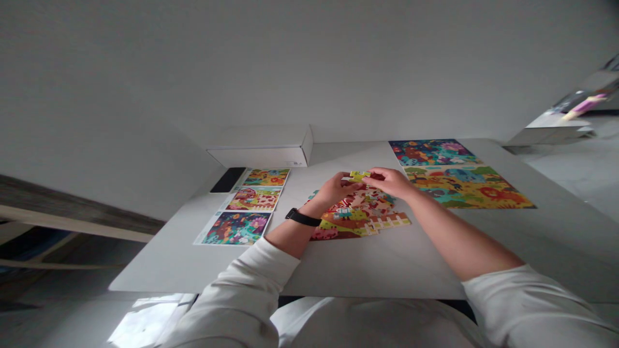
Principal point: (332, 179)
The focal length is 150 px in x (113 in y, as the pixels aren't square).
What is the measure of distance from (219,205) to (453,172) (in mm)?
833

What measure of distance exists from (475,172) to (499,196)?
0.420 feet

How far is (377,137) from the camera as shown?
0.749 meters

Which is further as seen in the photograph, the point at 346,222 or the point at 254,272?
the point at 346,222

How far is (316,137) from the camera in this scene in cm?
74.7

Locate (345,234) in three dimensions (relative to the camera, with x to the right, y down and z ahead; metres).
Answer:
(0.034, 0.194, 0.401)

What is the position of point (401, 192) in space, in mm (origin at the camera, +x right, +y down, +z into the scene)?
(160, 42, 355)

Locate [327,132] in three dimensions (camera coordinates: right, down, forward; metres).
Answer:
(-0.026, -0.296, 0.738)

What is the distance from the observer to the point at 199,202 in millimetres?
518

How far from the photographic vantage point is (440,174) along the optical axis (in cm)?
55.7

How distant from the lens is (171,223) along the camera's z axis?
1.540 ft

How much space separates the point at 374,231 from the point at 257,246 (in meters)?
0.279

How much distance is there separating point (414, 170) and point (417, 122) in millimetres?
380

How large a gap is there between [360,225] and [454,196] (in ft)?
1.085

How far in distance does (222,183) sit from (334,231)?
0.471 m

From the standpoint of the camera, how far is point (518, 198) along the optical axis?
0.482 metres

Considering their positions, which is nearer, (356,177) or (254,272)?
(254,272)

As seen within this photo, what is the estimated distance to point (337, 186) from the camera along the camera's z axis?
378 mm

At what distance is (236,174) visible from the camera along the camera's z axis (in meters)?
0.591

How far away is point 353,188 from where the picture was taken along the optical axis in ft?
1.300
